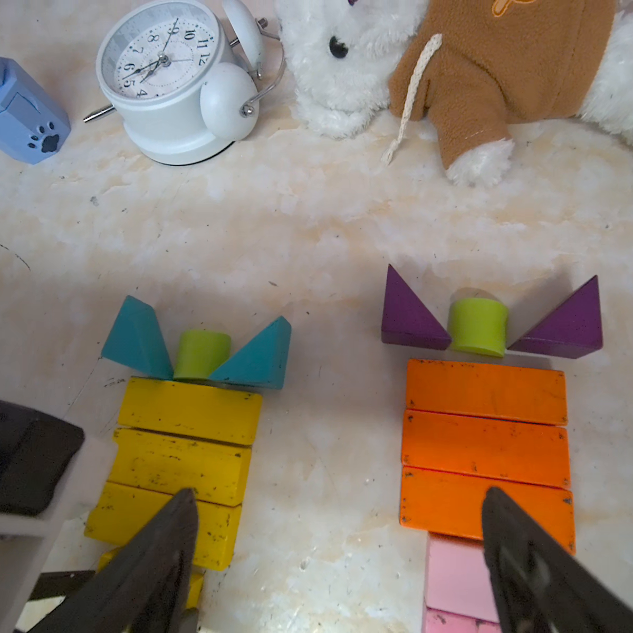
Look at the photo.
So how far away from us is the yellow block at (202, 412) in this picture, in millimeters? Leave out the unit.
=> 227
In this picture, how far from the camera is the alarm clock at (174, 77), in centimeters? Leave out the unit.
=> 27.1
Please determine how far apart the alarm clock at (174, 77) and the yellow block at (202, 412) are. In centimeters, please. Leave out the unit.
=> 23.4
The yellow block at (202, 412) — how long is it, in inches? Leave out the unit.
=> 3.6
